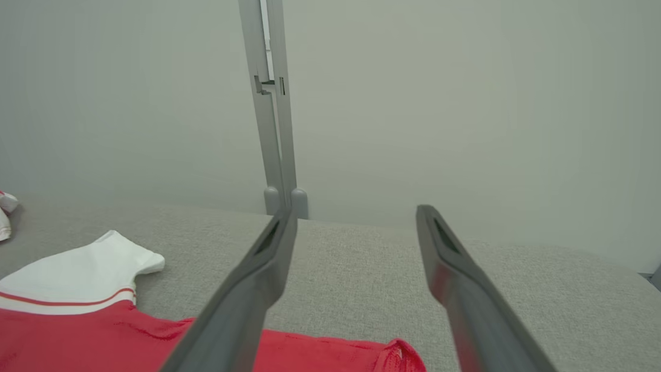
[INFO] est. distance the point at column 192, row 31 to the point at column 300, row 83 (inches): 9.4
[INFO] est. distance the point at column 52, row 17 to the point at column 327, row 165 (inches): 26.5
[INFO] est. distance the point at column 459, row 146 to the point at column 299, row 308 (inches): 19.6
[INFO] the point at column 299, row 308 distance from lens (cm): 28.6
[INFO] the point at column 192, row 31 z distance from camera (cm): 60.8
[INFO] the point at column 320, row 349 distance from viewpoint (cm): 24.5
